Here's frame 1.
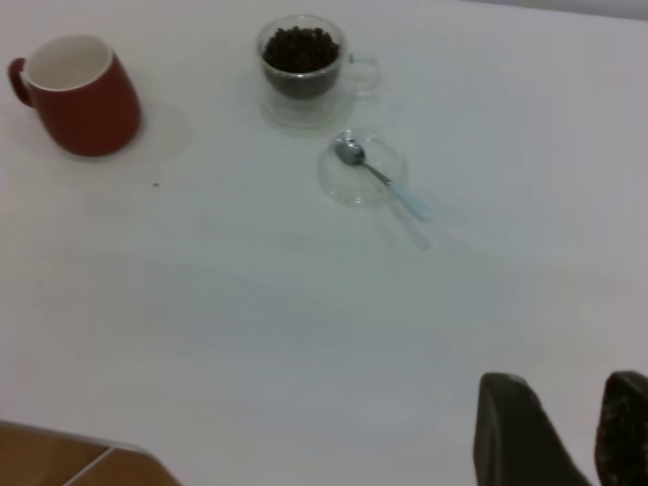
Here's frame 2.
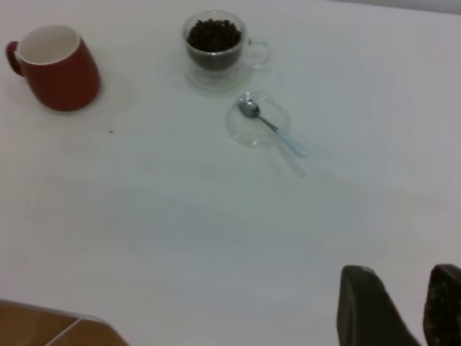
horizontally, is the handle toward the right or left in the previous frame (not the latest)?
left
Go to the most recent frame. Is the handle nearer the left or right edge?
left
